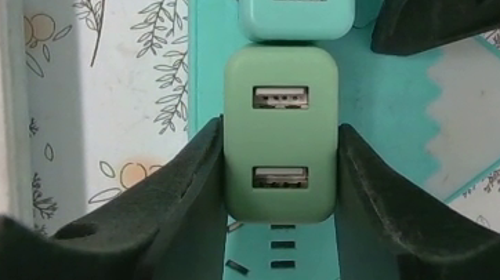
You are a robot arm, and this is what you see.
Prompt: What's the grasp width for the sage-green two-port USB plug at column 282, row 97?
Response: roughly 1.0 inches

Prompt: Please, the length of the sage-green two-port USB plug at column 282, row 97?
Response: roughly 1.6 inches

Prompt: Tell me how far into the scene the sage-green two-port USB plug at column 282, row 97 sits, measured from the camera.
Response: roughly 4.8 inches

